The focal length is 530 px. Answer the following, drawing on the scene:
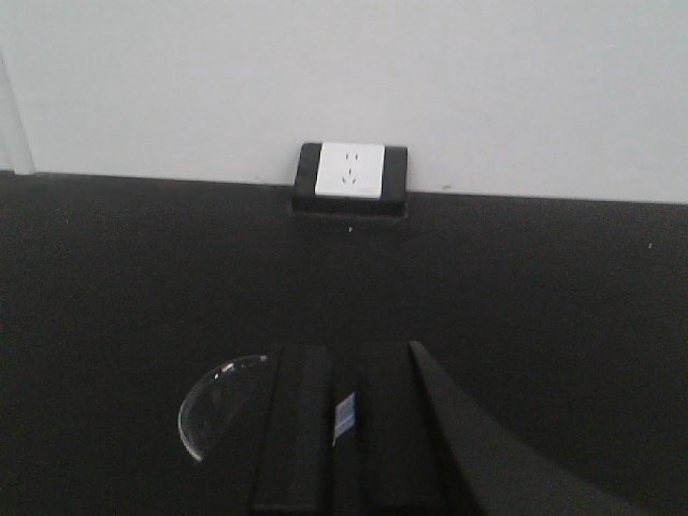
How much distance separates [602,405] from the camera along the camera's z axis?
40.8cm

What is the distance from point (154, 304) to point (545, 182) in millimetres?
531

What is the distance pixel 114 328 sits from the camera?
49.6 cm

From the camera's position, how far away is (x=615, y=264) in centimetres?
58.8

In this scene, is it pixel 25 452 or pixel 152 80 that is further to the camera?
pixel 152 80

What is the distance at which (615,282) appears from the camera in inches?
21.92

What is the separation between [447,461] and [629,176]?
2.417 feet

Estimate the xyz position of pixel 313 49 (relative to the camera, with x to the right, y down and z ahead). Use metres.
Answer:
(-0.039, -0.249, 0.684)

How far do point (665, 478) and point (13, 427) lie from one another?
18.00 inches

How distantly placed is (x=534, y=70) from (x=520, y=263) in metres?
0.254

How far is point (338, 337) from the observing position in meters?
0.481

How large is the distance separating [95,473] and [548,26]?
648 millimetres

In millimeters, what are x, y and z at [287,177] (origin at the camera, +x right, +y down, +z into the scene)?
(-83, -96, 782)

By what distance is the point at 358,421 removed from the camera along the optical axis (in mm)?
96

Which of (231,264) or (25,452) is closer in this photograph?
(25,452)

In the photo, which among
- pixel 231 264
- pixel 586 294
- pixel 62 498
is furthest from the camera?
pixel 231 264

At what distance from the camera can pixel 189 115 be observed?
752mm

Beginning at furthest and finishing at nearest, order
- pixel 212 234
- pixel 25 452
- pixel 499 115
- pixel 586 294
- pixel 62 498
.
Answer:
pixel 499 115, pixel 212 234, pixel 586 294, pixel 25 452, pixel 62 498

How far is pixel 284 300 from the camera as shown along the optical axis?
0.532 metres

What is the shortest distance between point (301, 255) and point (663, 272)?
39.2 centimetres

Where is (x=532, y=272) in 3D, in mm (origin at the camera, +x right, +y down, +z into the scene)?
(204, 32, 575)

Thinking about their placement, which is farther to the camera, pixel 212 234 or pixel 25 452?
pixel 212 234

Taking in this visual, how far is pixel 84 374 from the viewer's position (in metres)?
0.442
